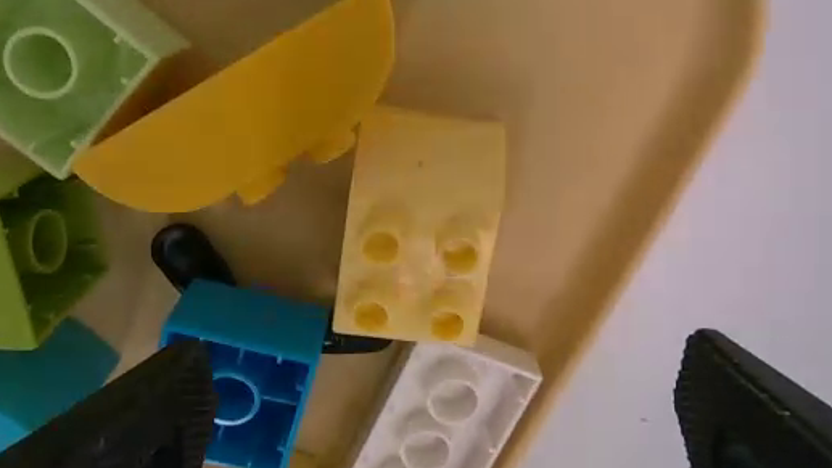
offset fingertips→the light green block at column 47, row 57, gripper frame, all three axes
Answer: 3.0 inches to the left, 1.4 inches up, 1.7 inches forward
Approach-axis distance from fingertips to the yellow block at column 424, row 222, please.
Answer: ~1.7 inches
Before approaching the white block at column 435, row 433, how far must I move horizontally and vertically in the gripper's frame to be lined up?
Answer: 0.1 inches to the left, 2.5 inches down
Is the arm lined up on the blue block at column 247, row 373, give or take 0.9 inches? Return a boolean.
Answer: false
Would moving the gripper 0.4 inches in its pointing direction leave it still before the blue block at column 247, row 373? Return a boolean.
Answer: true
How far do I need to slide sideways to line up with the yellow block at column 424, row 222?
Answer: 0.2 inches to the left
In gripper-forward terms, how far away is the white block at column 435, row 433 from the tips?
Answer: ~1.5 inches
